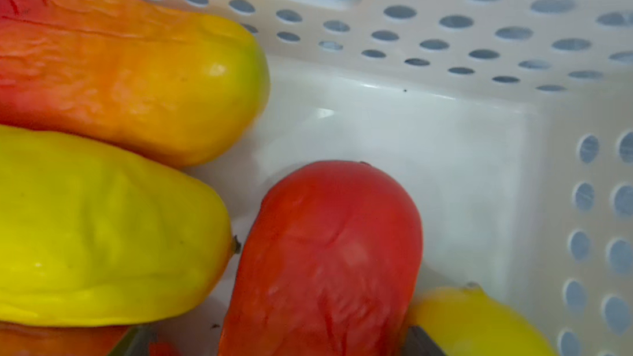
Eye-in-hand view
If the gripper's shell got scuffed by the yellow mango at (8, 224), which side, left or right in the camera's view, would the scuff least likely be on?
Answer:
Right
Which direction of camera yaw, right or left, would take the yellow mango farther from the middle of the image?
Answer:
Right
